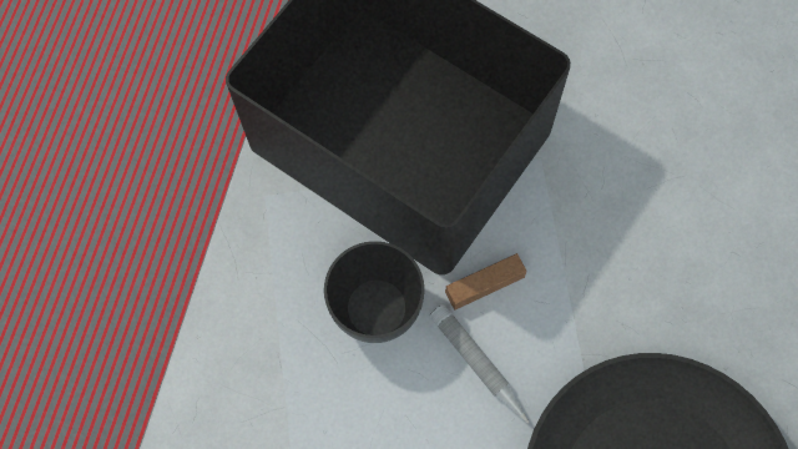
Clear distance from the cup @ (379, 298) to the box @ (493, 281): 2.8 centimetres
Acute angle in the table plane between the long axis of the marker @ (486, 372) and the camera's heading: 35 deg
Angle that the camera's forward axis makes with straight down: 20 deg
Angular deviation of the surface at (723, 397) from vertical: 52 deg
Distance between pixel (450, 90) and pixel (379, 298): 23.7 centimetres
